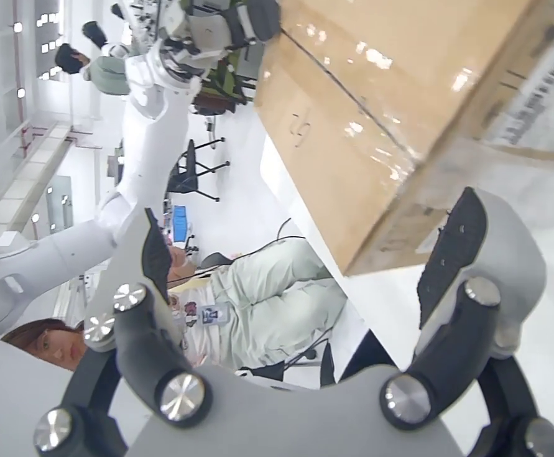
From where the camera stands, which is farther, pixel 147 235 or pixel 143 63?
pixel 143 63

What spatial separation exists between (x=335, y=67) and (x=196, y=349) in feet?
3.336

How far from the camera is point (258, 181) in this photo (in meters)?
2.394

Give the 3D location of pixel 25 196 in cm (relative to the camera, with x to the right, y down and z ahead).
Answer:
(-432.0, -54.9, 522.2)

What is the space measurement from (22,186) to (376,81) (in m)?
6.824

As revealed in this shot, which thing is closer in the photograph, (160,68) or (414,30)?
(414,30)

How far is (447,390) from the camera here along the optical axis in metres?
0.061

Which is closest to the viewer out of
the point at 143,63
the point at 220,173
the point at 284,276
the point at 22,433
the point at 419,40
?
the point at 419,40

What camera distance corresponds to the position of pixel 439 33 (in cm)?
14.3

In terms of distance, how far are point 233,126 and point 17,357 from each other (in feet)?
9.415

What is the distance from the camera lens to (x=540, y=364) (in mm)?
245

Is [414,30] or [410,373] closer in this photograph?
[410,373]

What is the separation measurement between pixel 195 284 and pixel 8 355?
29.52 inches

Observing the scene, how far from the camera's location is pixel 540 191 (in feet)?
0.751

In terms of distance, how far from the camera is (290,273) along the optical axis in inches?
40.09

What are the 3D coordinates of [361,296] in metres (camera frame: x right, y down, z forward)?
(0.134, 0.109, 0.482)

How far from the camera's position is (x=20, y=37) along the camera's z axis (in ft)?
16.402

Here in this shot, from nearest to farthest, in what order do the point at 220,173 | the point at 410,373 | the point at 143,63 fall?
the point at 410,373 → the point at 143,63 → the point at 220,173

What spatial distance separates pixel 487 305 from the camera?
0.223 feet

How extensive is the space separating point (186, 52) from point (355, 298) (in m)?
0.432

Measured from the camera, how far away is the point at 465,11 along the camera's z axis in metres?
0.128

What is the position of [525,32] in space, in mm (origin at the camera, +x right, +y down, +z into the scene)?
(115, -90, 110)

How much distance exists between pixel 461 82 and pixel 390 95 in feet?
0.169
